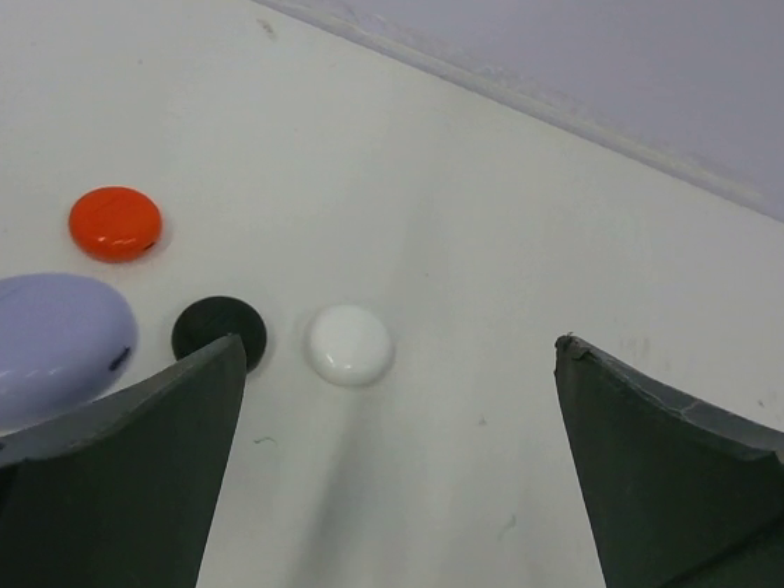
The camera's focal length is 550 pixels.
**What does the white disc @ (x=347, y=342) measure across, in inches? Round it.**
I'd say 2 inches.

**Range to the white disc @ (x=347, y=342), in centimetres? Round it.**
About 30 centimetres from the camera.

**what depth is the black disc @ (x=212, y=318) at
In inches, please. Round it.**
I'd say 11 inches.

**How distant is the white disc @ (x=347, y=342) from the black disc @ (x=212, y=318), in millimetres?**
Close to 73 millimetres.

